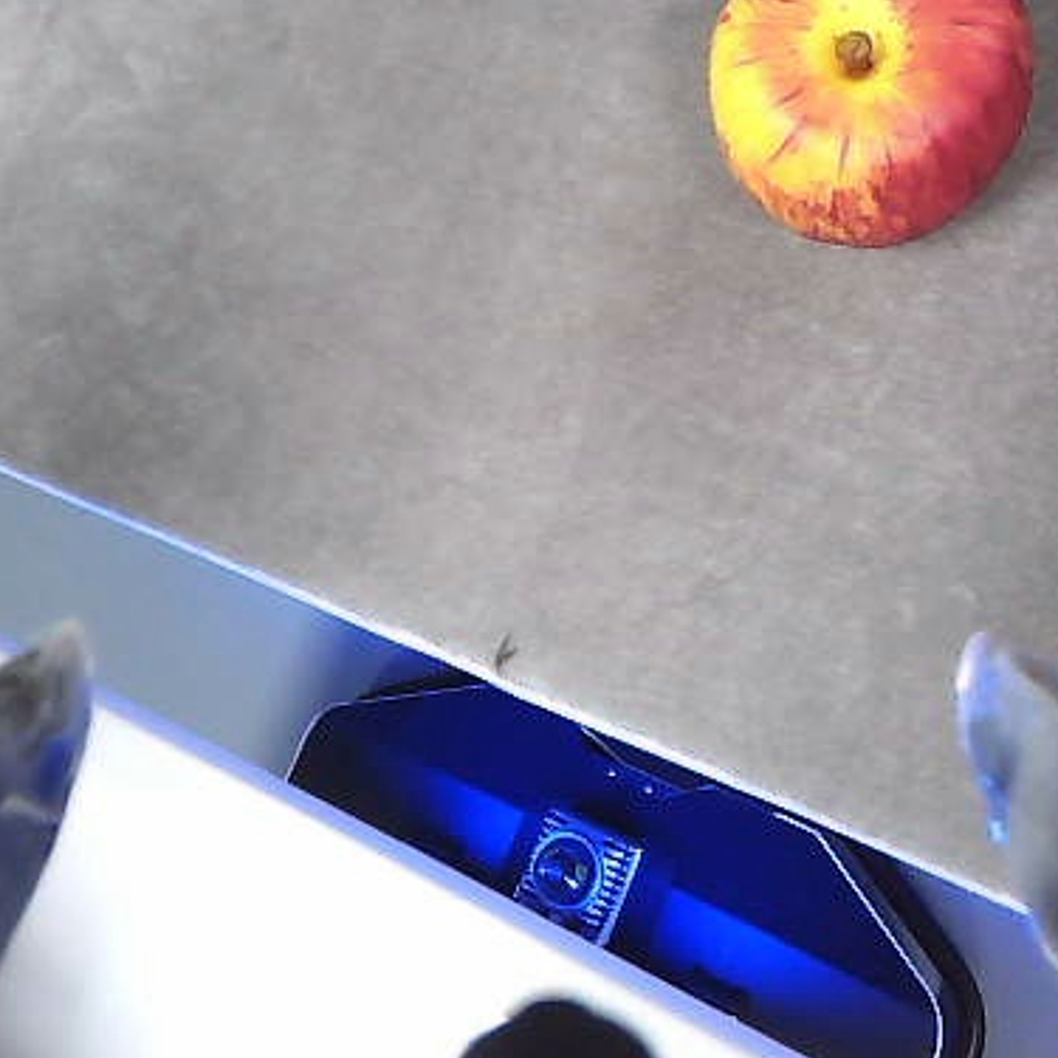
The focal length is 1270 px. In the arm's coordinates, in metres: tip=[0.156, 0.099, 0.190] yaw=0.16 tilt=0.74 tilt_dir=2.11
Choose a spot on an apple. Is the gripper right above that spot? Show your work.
Apple: pixel (873, 49)
Spot straight below the gripper: (777, 762)
Error right in the image ≈ 0.035 m
Error up in the image ≈ 0.144 m
Image right, in the arm's axes = (cos(yaw), sin(yaw)) = (cos(0.16), sin(0.16)) = (0.987, 0.159)
Image up, in the arm's axes = (-sin(yaw), cos(yaw)) = (-0.159, 0.987)
Move = error right × image right + error up × image up = 0.035 × (0.987, 0.159) + 0.144 × (-0.159, 0.987) = (0.012, 0.148) m
Goal = tip + move = (0.156, 0.099) + (0.012, 0.148) = (0.168, 0.247) m
Length of the move = √(0.012² + 0.148²) = 0.148 m
Lined up (within 0.02 m)? 0.148 ≥ 0.02, so no
